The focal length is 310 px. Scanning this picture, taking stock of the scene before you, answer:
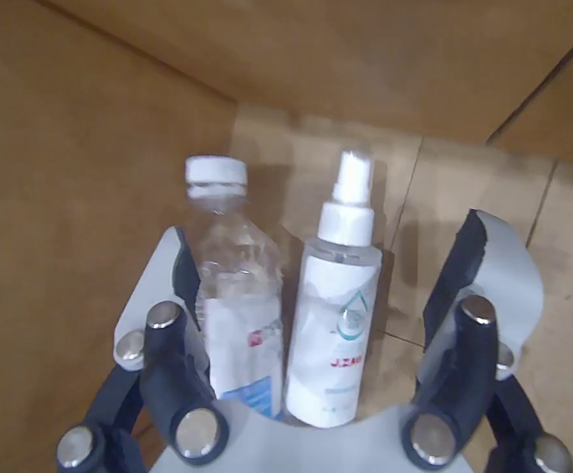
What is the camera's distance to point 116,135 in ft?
0.452

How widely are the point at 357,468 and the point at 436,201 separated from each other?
0.137m

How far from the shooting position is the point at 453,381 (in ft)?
0.210

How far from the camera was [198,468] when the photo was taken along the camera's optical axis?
0.057 m

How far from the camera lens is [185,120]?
0.167 meters

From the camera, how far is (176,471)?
5.7 cm

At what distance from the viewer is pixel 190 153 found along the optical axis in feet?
0.577

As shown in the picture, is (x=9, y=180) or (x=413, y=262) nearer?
(x=9, y=180)

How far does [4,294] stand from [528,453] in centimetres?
16.7

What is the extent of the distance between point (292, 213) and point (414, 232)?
72mm

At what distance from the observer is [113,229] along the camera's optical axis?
0.150m

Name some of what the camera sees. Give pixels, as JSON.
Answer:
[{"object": "clear water bottle", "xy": [236, 280]}, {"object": "white spray bottle", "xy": [335, 315]}]

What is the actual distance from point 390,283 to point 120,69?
0.165 meters

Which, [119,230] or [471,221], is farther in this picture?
[119,230]

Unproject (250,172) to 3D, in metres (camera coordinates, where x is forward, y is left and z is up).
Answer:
(0.198, 0.024, 0.041)

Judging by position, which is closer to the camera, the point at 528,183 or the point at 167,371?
the point at 167,371

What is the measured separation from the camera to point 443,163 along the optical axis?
0.504ft

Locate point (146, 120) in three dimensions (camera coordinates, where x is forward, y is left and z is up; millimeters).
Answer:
(147, 65, 54)
